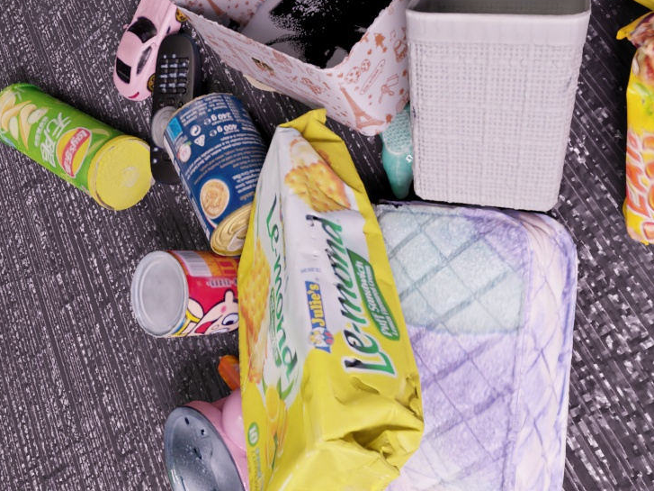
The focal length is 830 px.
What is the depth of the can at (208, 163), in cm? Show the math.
Opposite edges: (176, 111), (241, 252)
Physical size ≈ 12.4 cm
Size in pixels = √((241 − 176)² + (252 − 111)²) = 155 px
Distance from the camera = focal length × physical size / size in pixels = 830 × 12.4 / 155 = 66.4 cm
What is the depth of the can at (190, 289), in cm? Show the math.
Opposite edges: (130, 294), (236, 294)
Physical size ≈ 8.4 cm
Size in pixels = 236 − 130 = 106 px
Distance from the camera = focal length × physical size / size in pixels = 830 × 8.4 / 106 = 65.8 cm
